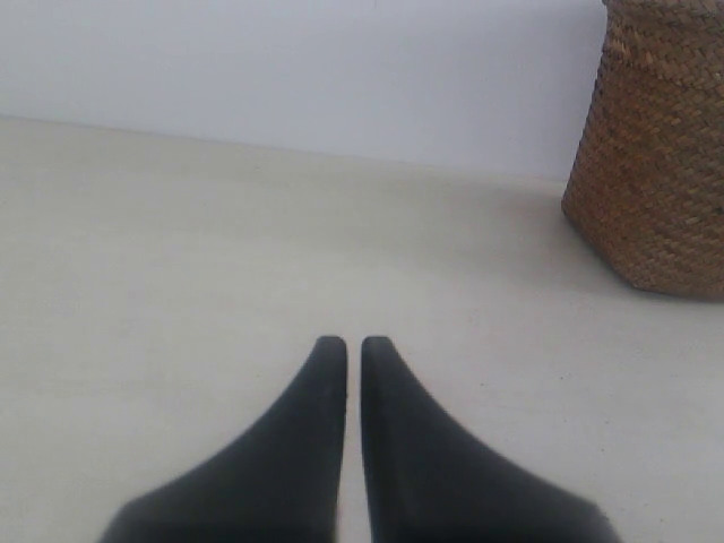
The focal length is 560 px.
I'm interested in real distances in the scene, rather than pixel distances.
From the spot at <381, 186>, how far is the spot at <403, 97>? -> 9.4 cm
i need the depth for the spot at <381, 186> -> 57.2 cm
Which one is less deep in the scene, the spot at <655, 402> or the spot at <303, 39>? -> the spot at <655, 402>
